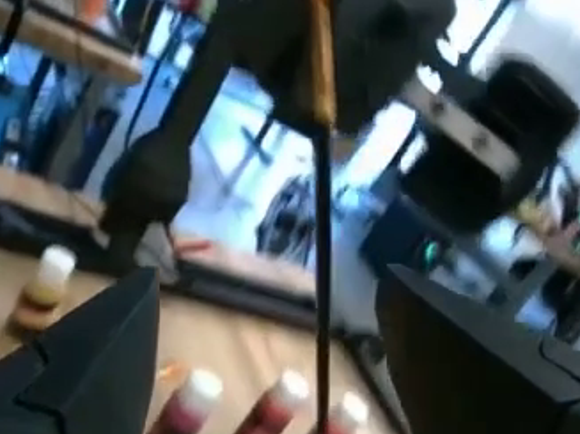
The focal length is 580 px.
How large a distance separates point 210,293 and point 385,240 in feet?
10.400

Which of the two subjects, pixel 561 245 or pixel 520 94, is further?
pixel 561 245

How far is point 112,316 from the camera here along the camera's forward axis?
3.15 inches

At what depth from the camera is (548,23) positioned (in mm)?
4473

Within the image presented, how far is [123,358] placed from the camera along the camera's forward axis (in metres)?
0.077

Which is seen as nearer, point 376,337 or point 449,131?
point 449,131

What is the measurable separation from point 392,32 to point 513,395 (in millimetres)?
150

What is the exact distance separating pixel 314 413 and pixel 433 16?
21.95 inches

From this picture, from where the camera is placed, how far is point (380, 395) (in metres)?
0.774

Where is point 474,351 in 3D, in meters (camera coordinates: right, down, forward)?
(0.024, 0.018, 0.079)

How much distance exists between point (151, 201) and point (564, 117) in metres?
0.470

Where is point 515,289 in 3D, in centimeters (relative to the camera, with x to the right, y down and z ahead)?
(126.0, 40.7, 341.9)

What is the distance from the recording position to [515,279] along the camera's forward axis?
11.351ft

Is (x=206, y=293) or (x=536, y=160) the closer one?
(x=536, y=160)

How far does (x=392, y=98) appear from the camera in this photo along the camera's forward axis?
205 mm

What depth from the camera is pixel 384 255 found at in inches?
148.72

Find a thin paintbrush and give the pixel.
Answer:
(320, 240)

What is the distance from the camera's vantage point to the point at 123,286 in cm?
9.3
